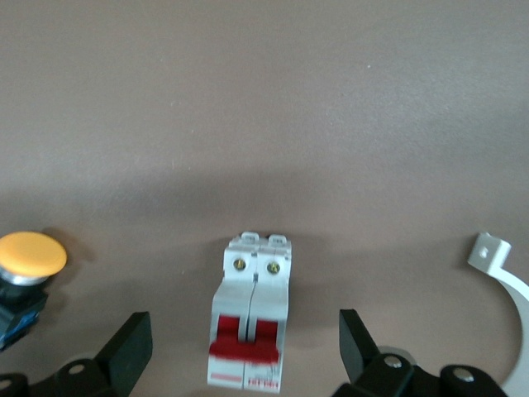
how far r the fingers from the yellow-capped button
5.4 inches
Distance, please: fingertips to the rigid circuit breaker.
0.7 inches
